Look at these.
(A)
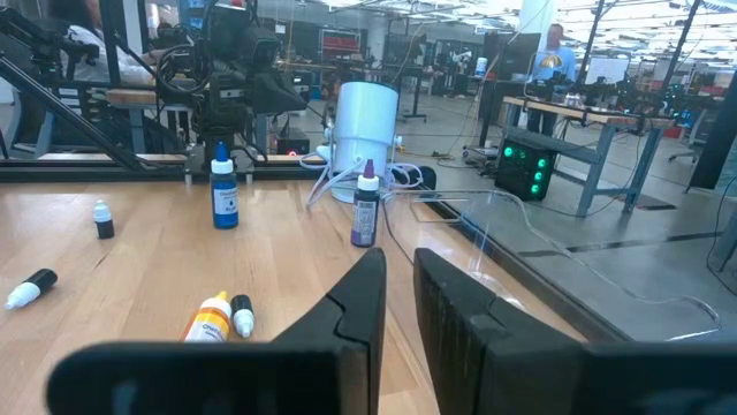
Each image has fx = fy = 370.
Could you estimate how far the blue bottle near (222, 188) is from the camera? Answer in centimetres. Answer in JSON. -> {"answer_cm": 50.4}
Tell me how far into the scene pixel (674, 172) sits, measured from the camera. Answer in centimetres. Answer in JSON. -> {"answer_cm": 468.6}
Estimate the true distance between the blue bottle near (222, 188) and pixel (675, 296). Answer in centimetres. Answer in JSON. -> {"answer_cm": 264.6}
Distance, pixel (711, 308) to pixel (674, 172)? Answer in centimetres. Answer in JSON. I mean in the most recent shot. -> {"answer_cm": 342.2}
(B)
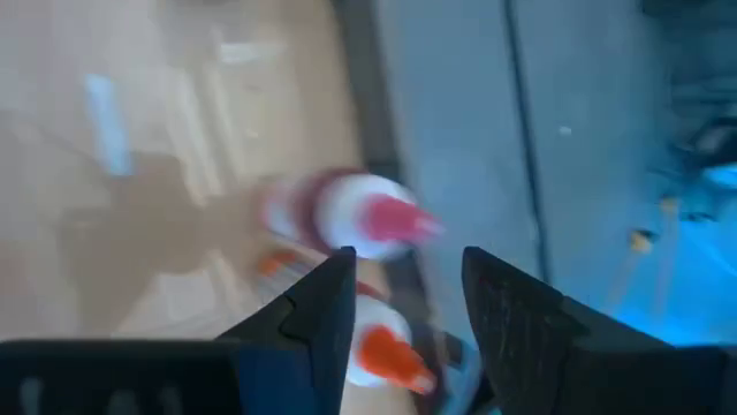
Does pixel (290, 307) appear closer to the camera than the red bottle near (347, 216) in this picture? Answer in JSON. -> {"answer": true}
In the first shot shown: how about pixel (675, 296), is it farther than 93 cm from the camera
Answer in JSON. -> {"answer": true}
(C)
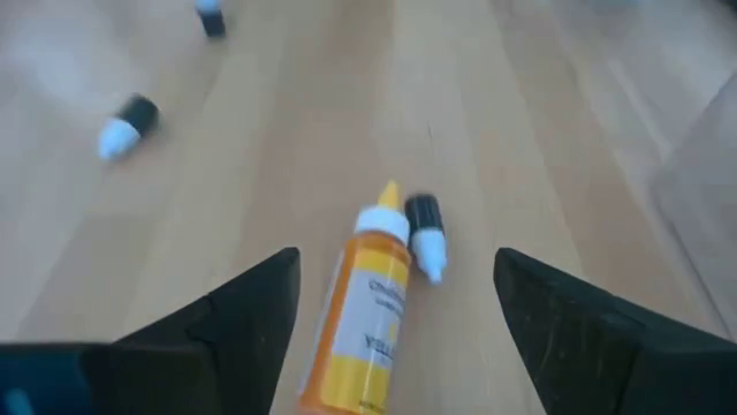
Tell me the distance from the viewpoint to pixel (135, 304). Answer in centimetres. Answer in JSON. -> {"answer_cm": 18.9}
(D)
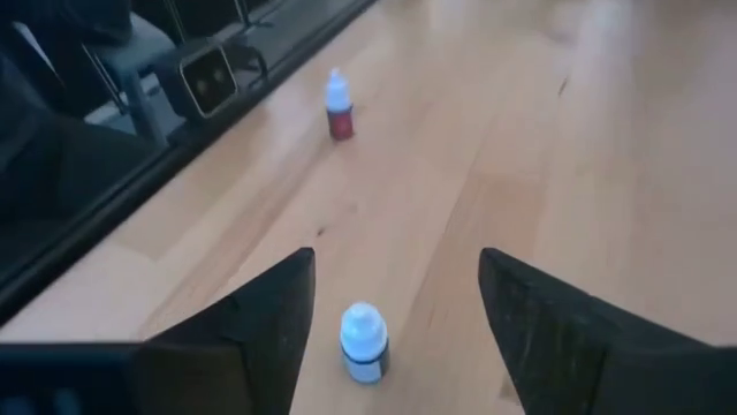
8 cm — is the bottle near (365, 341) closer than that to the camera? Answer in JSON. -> {"answer": false}
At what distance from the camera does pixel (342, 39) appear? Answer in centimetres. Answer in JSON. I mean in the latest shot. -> {"answer_cm": 40.3}
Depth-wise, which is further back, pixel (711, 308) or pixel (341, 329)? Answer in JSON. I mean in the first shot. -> {"answer": "pixel (711, 308)"}
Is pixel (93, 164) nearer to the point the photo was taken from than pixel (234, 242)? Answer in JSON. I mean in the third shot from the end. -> {"answer": true}
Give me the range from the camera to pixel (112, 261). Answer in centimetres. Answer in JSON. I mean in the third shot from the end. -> {"answer_cm": 16.8}
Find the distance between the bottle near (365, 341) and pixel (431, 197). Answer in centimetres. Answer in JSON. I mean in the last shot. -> {"answer_cm": 11.9}
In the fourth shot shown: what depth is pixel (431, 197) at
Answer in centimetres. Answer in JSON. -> {"answer_cm": 23.0}
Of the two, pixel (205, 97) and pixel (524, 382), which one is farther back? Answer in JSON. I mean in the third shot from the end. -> {"answer": "pixel (205, 97)"}
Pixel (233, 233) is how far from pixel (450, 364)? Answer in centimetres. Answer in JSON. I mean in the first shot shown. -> {"answer_cm": 48.2}
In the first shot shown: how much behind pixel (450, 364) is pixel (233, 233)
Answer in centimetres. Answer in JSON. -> {"answer_cm": 43.9}
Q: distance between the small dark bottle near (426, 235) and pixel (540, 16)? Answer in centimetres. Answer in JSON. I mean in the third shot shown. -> {"answer_cm": 28.2}
